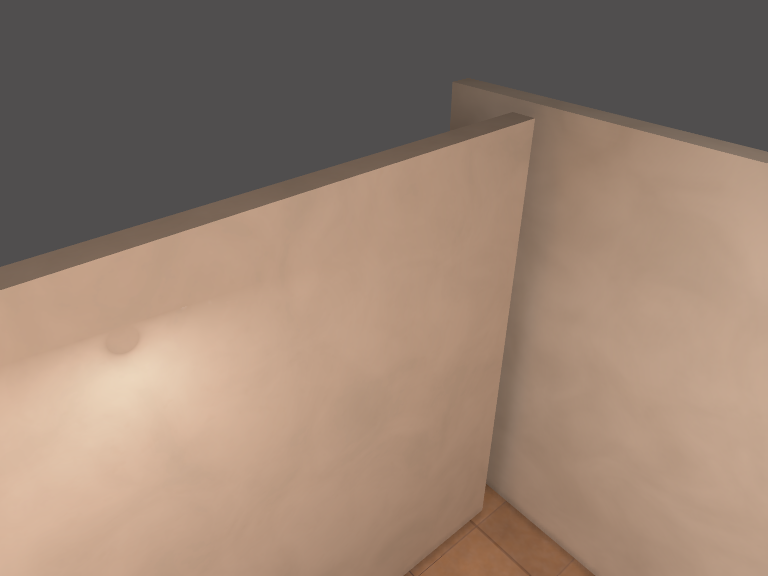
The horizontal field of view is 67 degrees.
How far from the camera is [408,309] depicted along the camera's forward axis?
2.007 m

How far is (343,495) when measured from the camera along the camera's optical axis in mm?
2239

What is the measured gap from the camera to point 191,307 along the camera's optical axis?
56.31 inches

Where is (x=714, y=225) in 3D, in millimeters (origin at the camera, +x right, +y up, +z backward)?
(1044, 197, -1820)

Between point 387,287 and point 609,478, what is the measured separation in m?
1.487

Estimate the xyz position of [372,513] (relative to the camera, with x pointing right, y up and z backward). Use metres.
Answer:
(-0.049, -0.957, -2.444)

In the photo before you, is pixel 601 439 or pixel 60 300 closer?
pixel 60 300

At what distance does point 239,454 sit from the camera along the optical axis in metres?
1.764

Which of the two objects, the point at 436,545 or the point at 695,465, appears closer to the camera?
the point at 695,465

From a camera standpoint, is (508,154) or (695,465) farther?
(695,465)

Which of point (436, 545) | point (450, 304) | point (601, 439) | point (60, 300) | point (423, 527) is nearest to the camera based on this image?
point (60, 300)

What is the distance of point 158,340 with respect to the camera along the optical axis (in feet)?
4.622

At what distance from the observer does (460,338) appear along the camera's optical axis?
7.578ft

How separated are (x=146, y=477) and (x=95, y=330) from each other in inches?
19.72

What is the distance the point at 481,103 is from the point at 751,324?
1.283 metres

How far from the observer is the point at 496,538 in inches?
121.22

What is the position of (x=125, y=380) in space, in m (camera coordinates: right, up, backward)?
(-0.627, -0.224, -1.396)

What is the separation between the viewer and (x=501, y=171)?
2.019 m

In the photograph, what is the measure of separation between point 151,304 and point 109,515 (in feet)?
2.053

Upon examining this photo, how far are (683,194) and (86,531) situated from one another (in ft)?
6.612

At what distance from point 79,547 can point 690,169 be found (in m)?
2.082

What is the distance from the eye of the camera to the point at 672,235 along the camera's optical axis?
1939mm

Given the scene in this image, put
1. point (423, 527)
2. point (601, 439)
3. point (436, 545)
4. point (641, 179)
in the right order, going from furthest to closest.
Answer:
point (436, 545)
point (423, 527)
point (601, 439)
point (641, 179)
